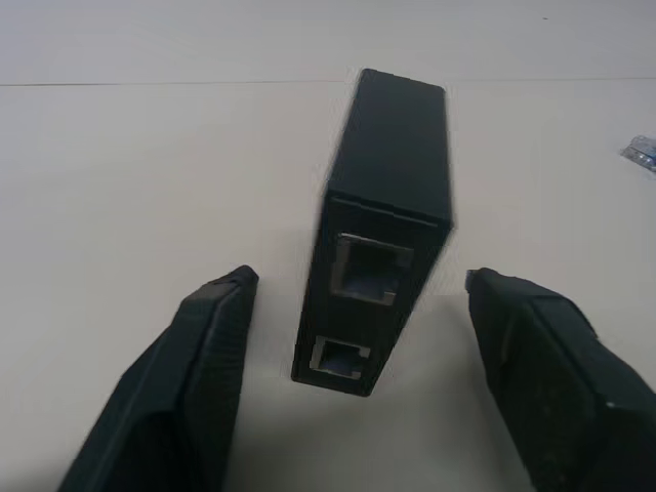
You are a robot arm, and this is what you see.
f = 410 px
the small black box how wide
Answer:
1.9 cm.
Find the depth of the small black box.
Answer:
6.1 cm.
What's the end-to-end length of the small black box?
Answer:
7.2 cm.
